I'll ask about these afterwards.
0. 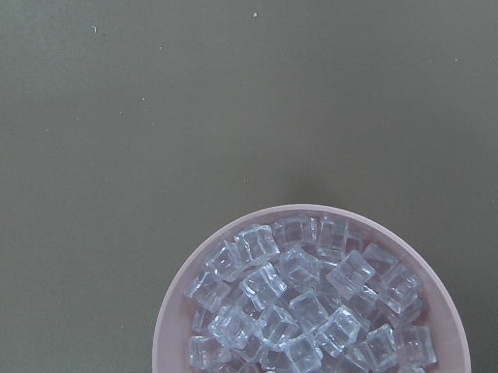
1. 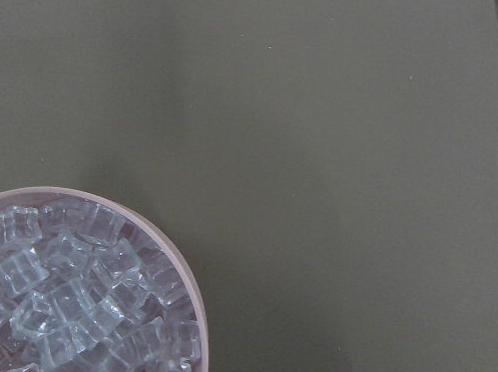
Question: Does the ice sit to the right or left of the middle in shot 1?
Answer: Left

